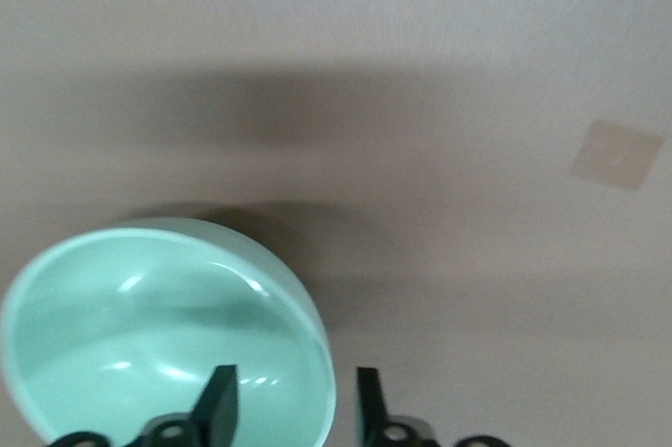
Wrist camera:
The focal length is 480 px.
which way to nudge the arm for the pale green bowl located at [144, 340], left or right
left
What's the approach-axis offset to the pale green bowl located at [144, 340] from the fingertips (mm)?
62
